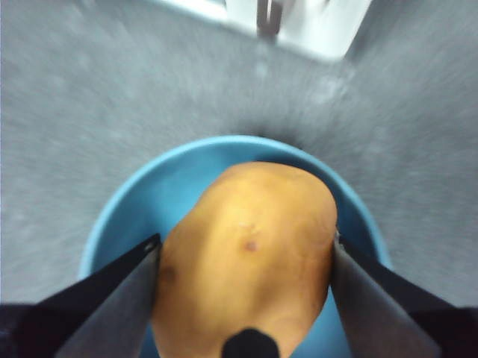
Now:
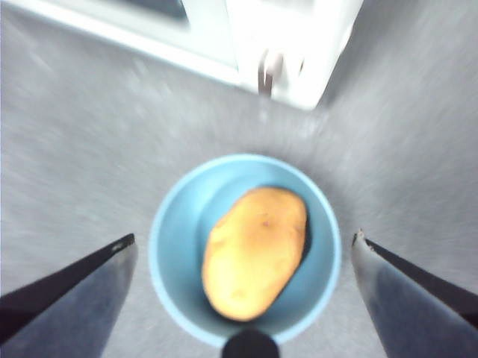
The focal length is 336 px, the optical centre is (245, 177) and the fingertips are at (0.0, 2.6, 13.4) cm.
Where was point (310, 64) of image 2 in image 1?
out of view
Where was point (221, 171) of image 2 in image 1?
[197, 158]
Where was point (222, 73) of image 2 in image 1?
[203, 8]
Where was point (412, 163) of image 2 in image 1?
[472, 143]
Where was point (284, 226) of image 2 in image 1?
[289, 251]
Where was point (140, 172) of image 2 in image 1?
[84, 152]
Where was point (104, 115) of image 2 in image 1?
[34, 67]
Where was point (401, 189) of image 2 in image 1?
[457, 179]
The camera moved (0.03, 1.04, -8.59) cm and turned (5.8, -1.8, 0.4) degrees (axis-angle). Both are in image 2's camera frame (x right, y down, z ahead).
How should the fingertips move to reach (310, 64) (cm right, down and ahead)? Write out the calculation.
Match in image 1: out of view, so can't triangulate
Estimated depth ≈ 21.5 cm
Right of the camera = (x − centre x) × depth / focal length = (310 − 245) × 21.5 / 336 = 4.2 cm
Down from the camera = (y − centre y) × depth / focal length = (64 − 177) × 21.5 / 336 = -7.2 cm
From the fingertips = (right, down, depth) − fingertips = (4.2, -7.2, 21.5) − (0.0, 2.6, 13.4) = (4.2, -9.8, 8.1) cm
Would closing now pinch that exact spot? no
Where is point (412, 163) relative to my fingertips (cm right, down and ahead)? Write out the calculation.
Match in image 1: (472, 143)
Lens distortion: small
Corrected for the turn = (472, 143) rotated by (-5.8, 1.8, -0.4) degrees = (486, 175)
Disparity in x = 486 − 412 = 74 px
Pixels from centre = 486 − 245 = 241 px
Depth = (focal length × move right − pixels from centre × move ahead) / disparity = (336 × 0.03 − 241 × (-8.59)) / 74 = (10.08 − (-2070.19)) / 74 = 2080.27 / 74 = 28.1 cm
Right of the camera = (x − centre x) × depth / focal length = (412 − 245) × 28.1 / 336 = 14.0 cm
Down from the camera = (y − centre y) × depth / focal length = (163 − 177) × 28.1 / 336 = -1.2 cm
From the fingertips = (right, down, depth) − fingertips = (14.0, -1.2, 28.1) − (0.0, 2.6, 13.4) = (14.0, -3.8, 14.7) cm
Would closing now pinch that exact spot? no
